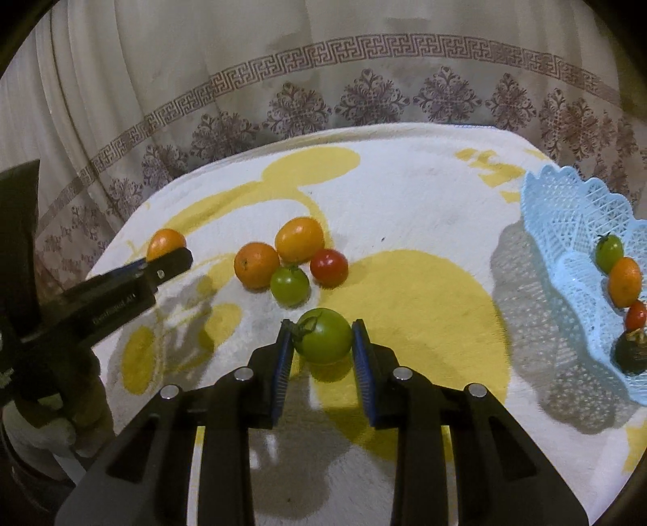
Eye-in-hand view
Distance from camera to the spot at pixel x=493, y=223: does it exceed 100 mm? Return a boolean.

True

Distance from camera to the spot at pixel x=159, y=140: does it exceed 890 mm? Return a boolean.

False

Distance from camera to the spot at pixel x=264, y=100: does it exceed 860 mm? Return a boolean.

False

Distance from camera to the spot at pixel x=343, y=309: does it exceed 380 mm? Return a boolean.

False

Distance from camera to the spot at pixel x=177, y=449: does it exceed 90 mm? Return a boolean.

False

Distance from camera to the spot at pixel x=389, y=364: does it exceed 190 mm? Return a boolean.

False

